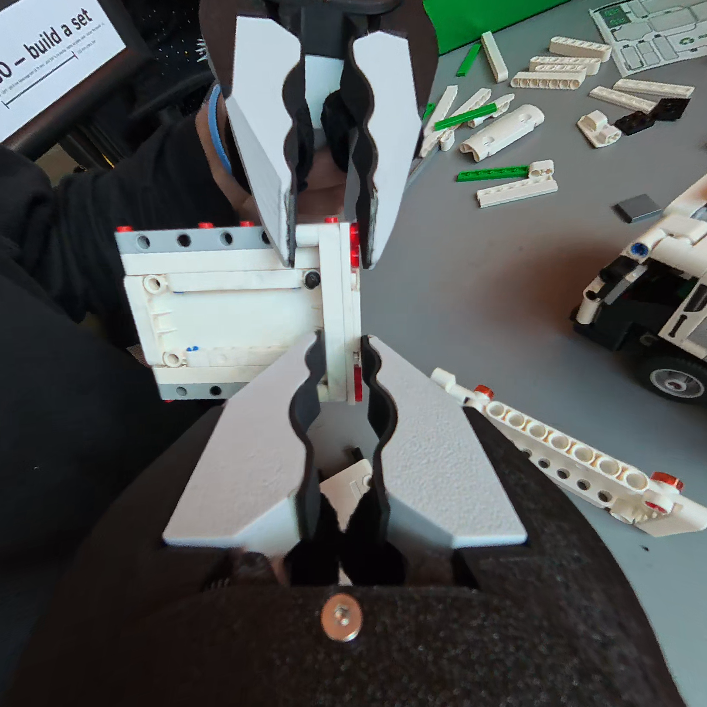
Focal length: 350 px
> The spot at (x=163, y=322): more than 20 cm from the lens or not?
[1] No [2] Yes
1
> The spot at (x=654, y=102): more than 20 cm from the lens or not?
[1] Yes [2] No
1
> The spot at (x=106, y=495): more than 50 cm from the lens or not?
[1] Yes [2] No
2
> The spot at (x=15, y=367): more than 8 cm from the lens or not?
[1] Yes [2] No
1
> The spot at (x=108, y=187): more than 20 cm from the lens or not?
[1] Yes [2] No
1
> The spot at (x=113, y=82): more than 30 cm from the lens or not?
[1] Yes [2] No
1
